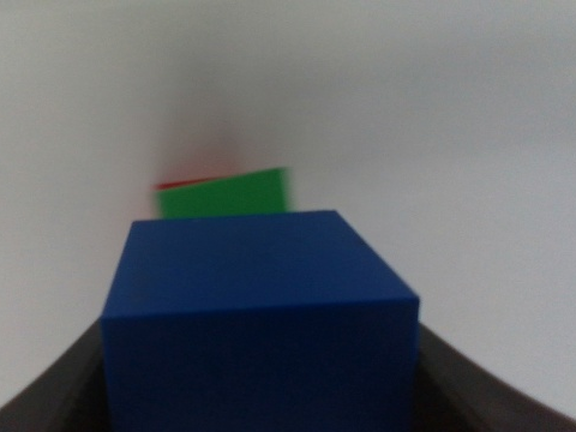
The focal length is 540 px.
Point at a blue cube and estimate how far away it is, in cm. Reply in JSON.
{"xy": [259, 316], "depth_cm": 9.3}
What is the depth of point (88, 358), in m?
0.10
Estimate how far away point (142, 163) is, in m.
0.29
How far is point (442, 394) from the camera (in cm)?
8.0
